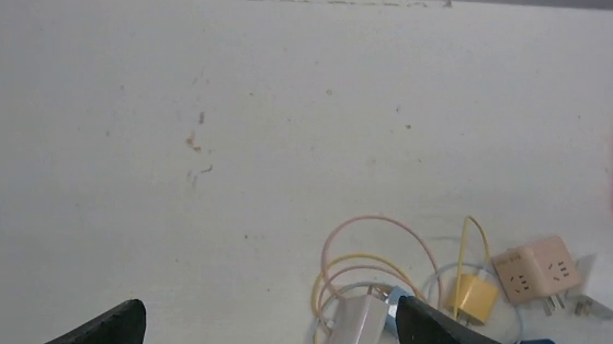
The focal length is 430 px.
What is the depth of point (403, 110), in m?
0.543
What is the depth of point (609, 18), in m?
0.637
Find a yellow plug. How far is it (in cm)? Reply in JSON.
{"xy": [477, 293], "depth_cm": 45.6}
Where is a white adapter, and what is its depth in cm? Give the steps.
Position in the image: (601, 296)
Opposite edges: (592, 314), (610, 259)
Size in the image = √((610 - 592)² + (314 - 259)²) = 58 px
Real size ≈ 6.5 cm
Depth = focal length × real size / size in the image = 430 × 6.5 / 58 = 48.2 cm
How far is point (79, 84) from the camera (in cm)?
49.7
